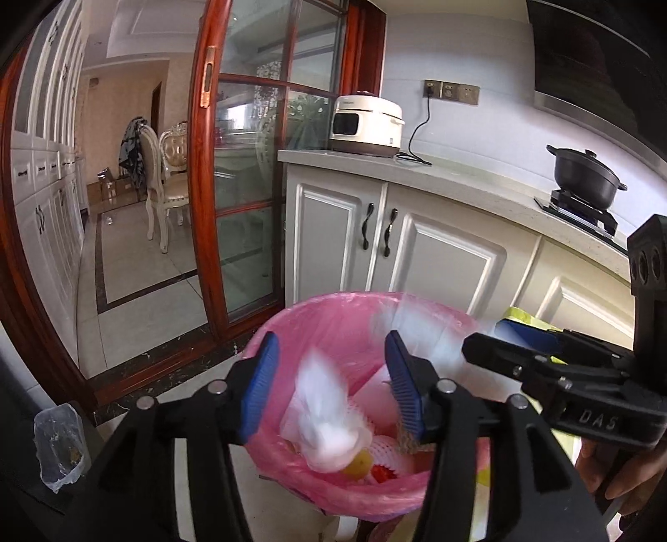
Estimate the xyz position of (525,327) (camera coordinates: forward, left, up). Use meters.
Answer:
(0.152, -0.146, -0.040)

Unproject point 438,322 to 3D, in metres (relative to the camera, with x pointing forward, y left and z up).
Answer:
(0.266, -0.117, -0.054)

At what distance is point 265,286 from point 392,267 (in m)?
0.735

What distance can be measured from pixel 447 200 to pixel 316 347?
416mm

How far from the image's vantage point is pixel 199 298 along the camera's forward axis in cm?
133.3

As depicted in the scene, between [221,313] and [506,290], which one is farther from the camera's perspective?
[221,313]

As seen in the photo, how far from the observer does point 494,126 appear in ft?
2.483

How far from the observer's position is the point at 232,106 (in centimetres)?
69.3

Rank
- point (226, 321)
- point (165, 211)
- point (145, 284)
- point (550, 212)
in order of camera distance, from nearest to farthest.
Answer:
point (550, 212) → point (226, 321) → point (145, 284) → point (165, 211)

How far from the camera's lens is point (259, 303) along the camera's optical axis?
1.209m

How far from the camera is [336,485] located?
117mm

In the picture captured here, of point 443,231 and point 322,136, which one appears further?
point 322,136

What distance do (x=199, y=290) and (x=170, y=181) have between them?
146.8 centimetres

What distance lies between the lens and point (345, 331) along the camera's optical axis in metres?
0.319

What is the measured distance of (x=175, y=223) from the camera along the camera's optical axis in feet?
7.484

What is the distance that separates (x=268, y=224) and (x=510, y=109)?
1144 mm

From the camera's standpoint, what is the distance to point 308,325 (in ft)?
0.955

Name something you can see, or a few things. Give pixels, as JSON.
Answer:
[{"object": "tabletop", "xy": [458, 174]}]
